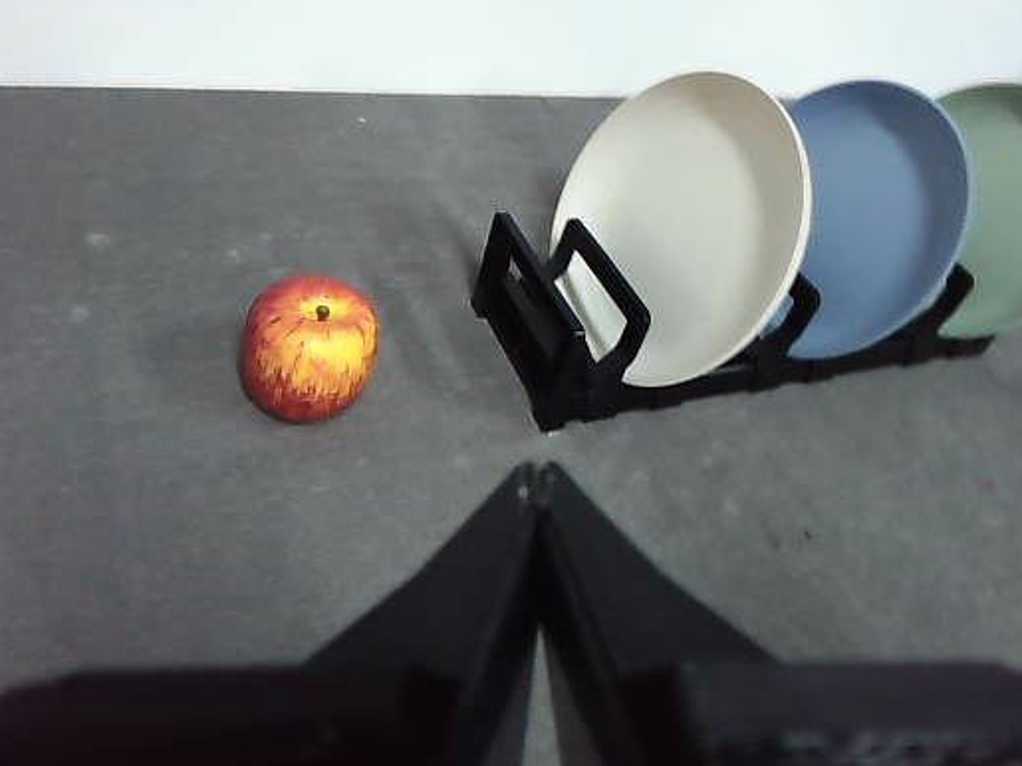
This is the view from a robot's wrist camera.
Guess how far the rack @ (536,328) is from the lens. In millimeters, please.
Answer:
546
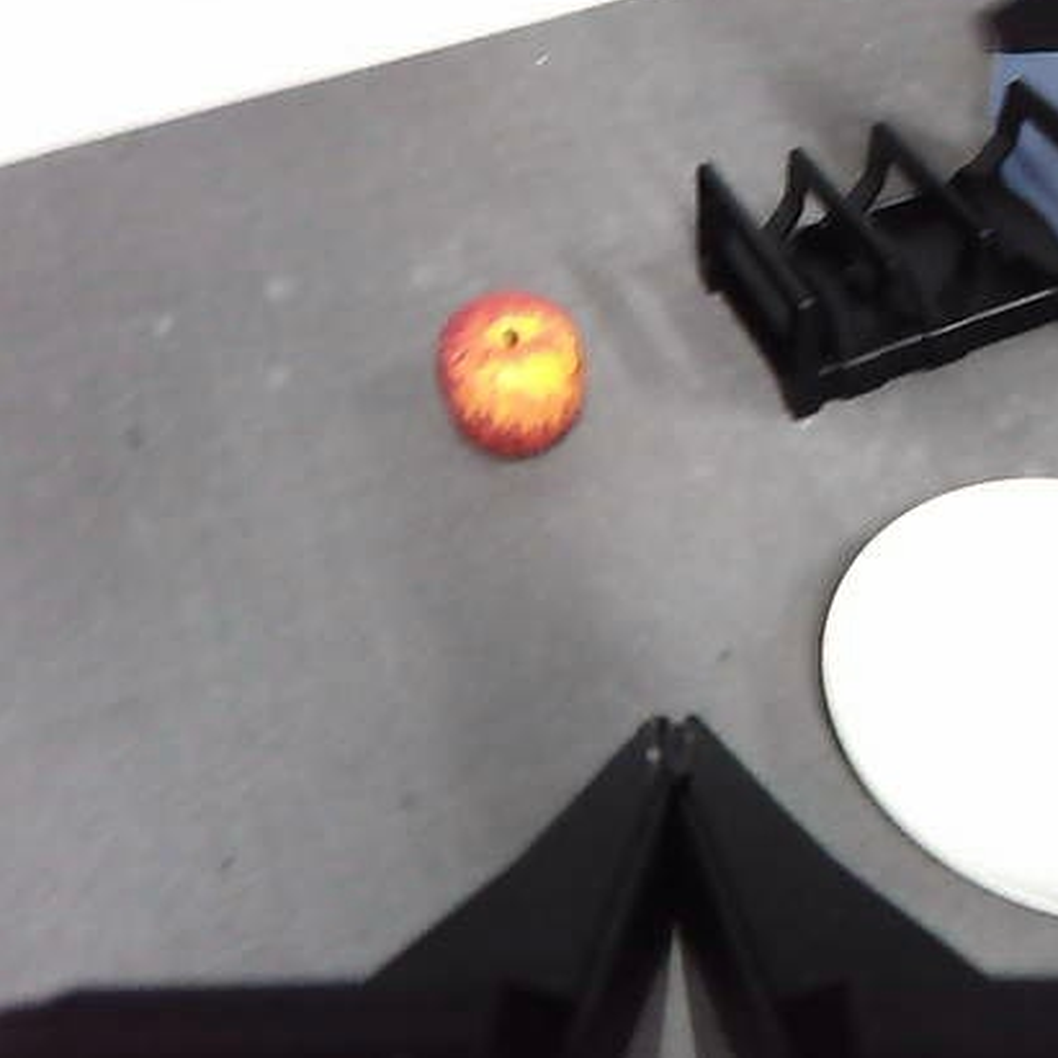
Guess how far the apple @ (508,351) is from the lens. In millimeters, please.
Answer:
539
